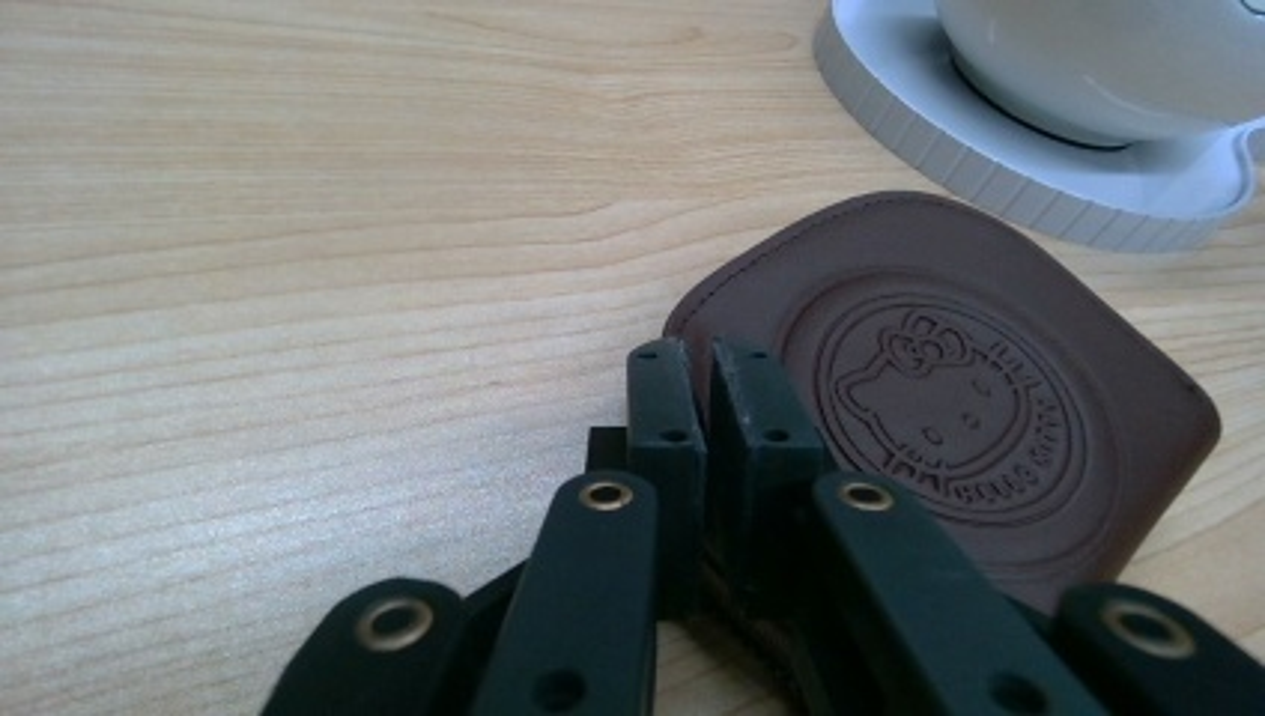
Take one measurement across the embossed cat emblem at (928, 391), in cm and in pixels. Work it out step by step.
Real size ≈ 2.8 cm
Opposite edges: (881, 344), (998, 460)
Size in the image = √((998 - 881)² + (460 - 344)²) = 165 px
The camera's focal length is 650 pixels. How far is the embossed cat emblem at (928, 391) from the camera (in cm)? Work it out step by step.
Depth = focal length · real size / size in the image = 650 · 2.8 / 165 = 11.0 cm
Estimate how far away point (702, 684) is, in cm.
10.2
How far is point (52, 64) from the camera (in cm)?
15.7
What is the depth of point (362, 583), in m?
0.103
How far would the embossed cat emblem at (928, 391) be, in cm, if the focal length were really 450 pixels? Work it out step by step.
Depth = focal length · real size / size in the image = 450 · 2.8 / 165 = 7.6 cm
